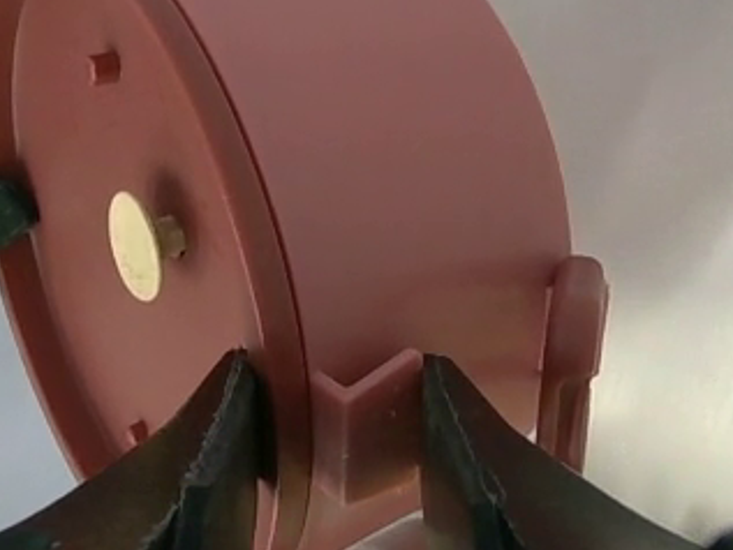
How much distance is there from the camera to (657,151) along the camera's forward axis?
235 mm

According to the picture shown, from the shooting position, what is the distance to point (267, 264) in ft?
0.418

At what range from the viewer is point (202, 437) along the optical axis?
104 mm

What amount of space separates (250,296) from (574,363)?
0.193 ft

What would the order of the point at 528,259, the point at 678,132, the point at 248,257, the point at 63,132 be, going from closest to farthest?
the point at 248,257
the point at 528,259
the point at 63,132
the point at 678,132

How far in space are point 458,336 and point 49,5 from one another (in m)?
0.111

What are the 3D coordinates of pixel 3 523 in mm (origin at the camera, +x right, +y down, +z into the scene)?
(-322, 220, 800)

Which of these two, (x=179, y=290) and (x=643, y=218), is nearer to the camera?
(x=179, y=290)

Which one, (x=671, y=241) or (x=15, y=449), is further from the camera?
(x=15, y=449)

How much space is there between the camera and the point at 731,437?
0.785 feet

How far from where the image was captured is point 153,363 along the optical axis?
0.195m

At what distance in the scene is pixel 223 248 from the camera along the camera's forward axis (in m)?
0.142

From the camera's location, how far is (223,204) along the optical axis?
0.424 ft

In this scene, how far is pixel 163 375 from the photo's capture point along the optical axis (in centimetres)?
19.2

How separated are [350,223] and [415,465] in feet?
0.130

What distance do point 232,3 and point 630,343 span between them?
0.168 m

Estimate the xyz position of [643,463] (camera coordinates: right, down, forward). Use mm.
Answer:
(81, 55, 267)

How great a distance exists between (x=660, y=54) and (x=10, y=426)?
0.664 meters

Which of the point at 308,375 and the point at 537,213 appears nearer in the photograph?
the point at 308,375

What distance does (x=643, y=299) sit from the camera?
25.1cm

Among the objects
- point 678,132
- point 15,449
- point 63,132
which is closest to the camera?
point 63,132

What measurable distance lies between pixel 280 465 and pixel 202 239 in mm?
42

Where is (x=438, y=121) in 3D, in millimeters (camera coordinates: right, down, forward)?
(11, -25, 144)
